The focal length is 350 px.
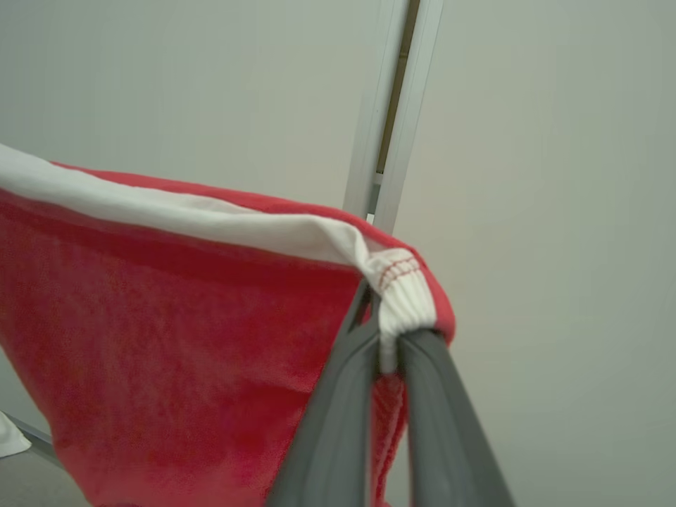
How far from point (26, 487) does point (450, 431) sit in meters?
0.526

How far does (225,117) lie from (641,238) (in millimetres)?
616

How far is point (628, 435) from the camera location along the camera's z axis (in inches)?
16.39

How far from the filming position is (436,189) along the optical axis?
18.45 inches

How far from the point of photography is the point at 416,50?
46.0 centimetres

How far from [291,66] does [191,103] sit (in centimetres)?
18.0

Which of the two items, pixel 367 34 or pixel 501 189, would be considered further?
pixel 367 34

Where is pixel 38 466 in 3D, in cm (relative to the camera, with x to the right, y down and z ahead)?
(-35.8, 25.5, 43.1)

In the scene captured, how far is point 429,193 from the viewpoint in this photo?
47.2cm

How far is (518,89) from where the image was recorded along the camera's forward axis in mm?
422

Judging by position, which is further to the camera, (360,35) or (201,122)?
(201,122)

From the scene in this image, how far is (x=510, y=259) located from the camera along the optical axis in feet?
1.458

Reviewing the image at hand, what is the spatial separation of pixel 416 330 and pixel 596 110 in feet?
1.586

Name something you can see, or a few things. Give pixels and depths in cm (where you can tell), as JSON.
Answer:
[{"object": "garment", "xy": [172, 316]}, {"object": "white band", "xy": [172, 210]}, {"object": "post", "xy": [410, 111], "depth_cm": 47.1}]

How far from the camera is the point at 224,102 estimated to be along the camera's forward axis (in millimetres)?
562

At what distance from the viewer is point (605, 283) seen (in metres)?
0.410

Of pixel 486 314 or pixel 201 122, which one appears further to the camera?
pixel 201 122

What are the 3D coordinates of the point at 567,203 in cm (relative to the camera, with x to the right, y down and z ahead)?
(29.6, -6.4, 41.7)
